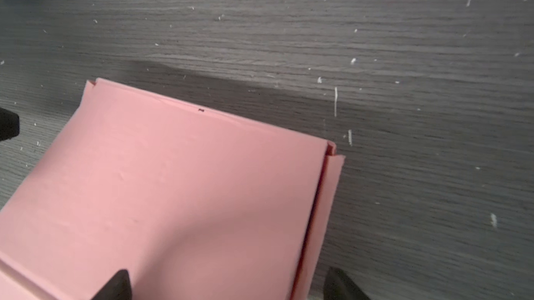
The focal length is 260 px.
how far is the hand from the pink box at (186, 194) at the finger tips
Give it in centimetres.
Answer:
It's 4 cm.
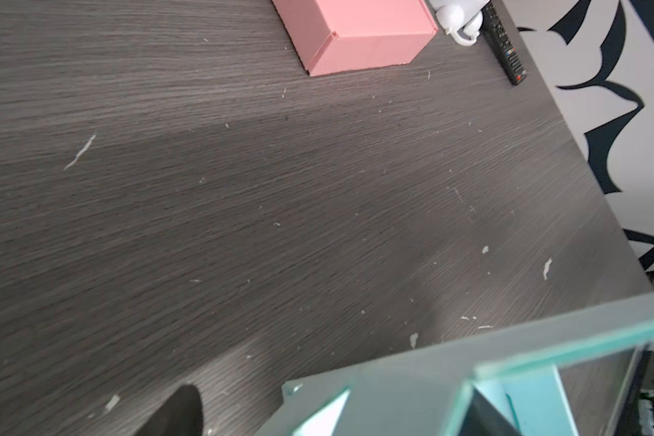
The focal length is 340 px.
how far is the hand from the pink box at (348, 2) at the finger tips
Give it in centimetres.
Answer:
It's 28 cm.
